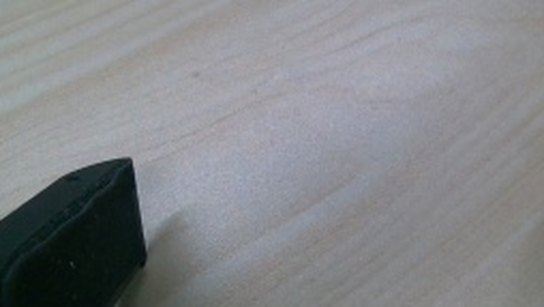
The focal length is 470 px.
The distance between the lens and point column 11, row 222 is 6.8 cm.
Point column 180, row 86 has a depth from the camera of 13.1 cm.
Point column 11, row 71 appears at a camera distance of 13.3 cm.
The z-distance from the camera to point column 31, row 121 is 12.6 cm.
